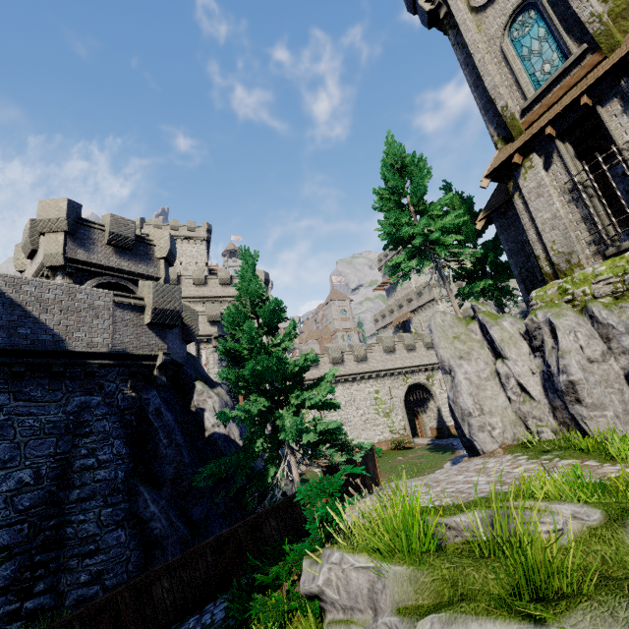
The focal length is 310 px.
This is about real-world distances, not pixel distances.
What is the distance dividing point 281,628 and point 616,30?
18570mm

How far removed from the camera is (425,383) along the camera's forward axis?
37.4 metres

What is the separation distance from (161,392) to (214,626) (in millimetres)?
8983

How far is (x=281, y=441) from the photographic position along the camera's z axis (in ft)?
38.5

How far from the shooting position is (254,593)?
17.6 feet

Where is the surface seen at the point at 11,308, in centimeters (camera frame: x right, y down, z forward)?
(-981, -21, 1018)

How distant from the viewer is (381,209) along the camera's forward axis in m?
19.3

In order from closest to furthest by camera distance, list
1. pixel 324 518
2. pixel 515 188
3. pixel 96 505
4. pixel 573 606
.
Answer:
pixel 573 606 → pixel 324 518 → pixel 96 505 → pixel 515 188

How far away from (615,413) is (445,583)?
8.51m

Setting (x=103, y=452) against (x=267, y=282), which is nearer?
(x=103, y=452)

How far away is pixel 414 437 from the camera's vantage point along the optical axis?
130 ft

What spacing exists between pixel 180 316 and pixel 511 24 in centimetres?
1929

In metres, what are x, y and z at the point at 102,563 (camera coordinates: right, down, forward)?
(-6.17, 7.25, 9.16)

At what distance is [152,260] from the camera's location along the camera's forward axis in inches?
757

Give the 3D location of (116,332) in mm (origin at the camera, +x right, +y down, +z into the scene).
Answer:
(-7817, 718, 12414)

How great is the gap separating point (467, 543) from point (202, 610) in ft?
22.8

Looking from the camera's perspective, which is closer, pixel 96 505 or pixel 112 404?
pixel 96 505

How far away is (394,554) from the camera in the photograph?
156 inches

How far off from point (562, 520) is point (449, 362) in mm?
10008

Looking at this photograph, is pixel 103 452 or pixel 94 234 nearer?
pixel 103 452

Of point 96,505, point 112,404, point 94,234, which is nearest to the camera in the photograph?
point 96,505

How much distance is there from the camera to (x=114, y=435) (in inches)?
440

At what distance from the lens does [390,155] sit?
63.3 feet
